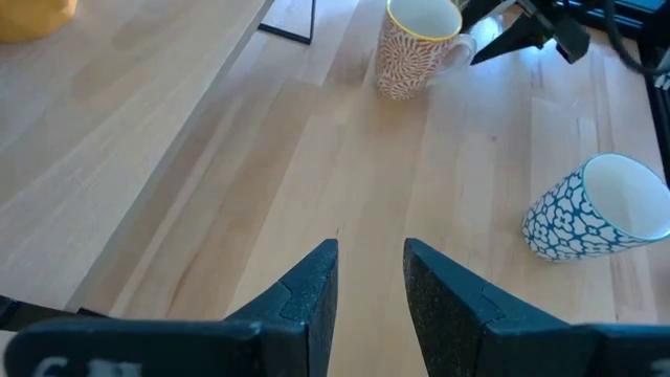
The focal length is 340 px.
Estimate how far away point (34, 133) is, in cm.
19.7
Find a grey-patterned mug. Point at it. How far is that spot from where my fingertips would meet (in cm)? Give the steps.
Where the fingertips would meet: at (369, 251), depth ≈ 11.0 cm
Grey-patterned mug: at (601, 215), depth ≈ 27.8 cm
Forward = object depth − fingertip depth = 27.8 − 11.0 = 16.8 cm
Right of the fingertips ≈ 20.8 cm
Down from the fingertips ≈ 0.0 cm
Total distance = √(forward² + right² + down²) = √(16.8² + 20.8² + 0.0²) = 26.7 cm
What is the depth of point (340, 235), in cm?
35.2
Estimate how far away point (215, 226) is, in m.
0.338
